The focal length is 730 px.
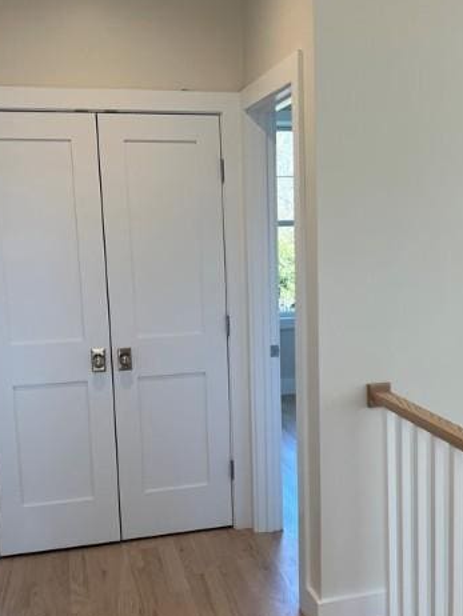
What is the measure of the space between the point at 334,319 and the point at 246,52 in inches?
57.7

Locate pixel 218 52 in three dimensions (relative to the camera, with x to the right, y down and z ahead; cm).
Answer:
(-6, -115, 339)

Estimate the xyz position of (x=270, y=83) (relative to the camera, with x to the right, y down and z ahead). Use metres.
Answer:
(0.15, -0.87, 2.89)

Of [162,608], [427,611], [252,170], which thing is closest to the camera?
[427,611]

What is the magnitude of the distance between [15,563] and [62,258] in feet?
4.58

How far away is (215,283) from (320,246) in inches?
42.5

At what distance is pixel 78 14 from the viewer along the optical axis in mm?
3258

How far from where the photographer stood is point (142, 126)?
3.34m

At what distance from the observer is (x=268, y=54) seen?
9.78ft

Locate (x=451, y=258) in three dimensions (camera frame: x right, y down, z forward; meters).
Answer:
(0.79, -0.18, 2.59)

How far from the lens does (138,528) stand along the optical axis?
11.5 feet

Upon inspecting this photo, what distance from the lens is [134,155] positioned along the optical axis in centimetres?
336

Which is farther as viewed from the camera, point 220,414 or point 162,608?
point 220,414

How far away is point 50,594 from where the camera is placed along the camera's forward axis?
9.95 ft

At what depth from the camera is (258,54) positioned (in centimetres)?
314

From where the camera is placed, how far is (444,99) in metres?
2.54

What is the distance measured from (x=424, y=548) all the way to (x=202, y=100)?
2143 millimetres

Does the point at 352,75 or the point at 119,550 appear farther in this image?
the point at 119,550

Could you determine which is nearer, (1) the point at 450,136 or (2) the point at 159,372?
(1) the point at 450,136

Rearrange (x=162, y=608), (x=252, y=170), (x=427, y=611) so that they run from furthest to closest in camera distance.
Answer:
(x=252, y=170), (x=162, y=608), (x=427, y=611)

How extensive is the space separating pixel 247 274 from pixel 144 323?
1.74ft

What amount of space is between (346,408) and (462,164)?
3.13ft

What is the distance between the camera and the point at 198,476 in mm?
3552
